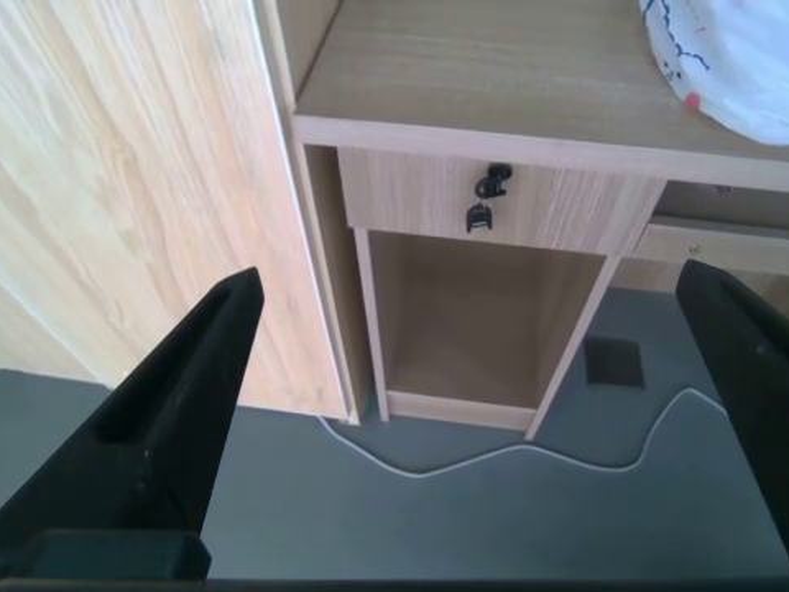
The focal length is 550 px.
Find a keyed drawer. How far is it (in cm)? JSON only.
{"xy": [569, 211], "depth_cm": 48.8}
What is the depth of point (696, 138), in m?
0.414
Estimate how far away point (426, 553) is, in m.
0.877
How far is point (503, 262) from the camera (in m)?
1.073
